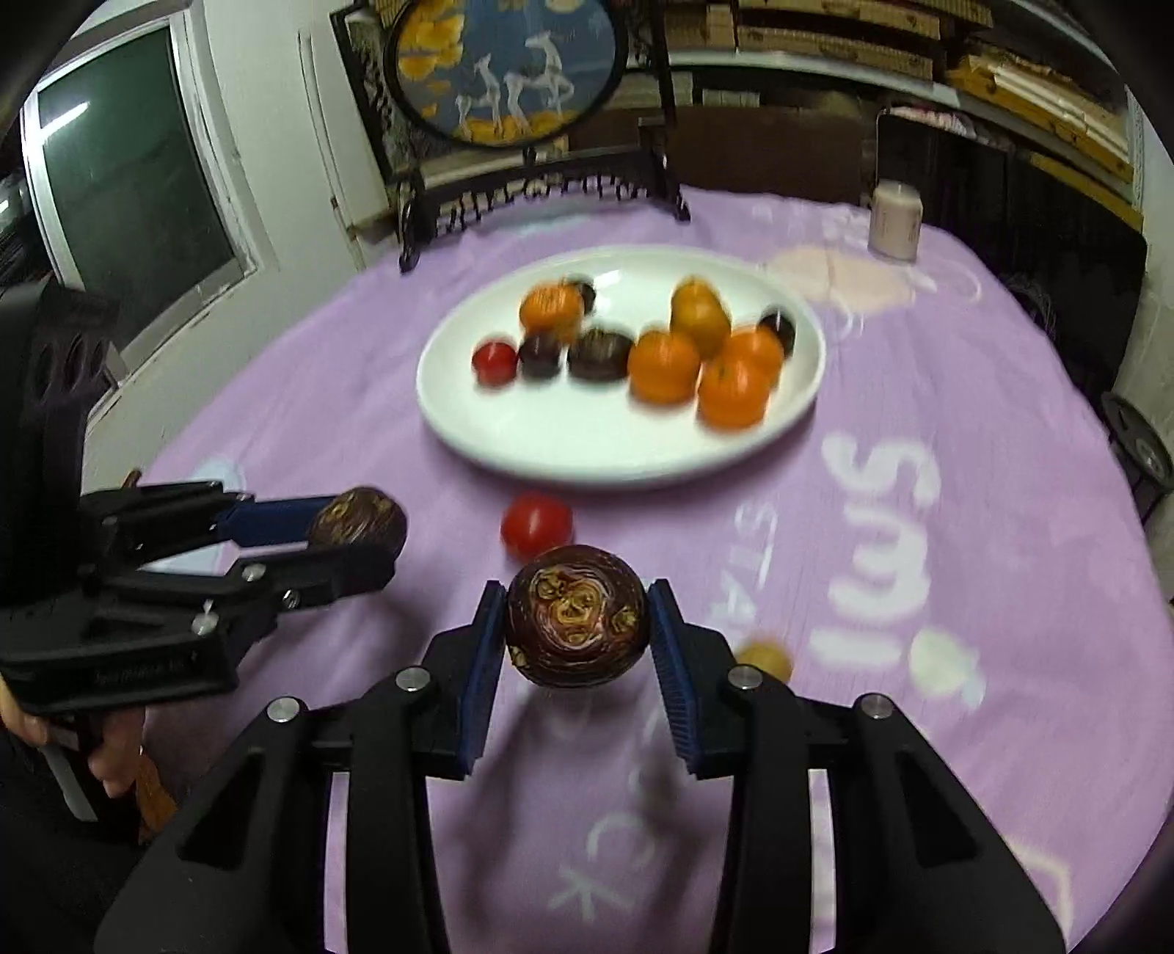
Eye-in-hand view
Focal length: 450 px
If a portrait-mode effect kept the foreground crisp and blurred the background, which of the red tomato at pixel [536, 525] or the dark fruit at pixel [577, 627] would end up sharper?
The dark fruit.
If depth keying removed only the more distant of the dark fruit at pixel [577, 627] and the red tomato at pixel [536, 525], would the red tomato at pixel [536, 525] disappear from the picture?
Yes.
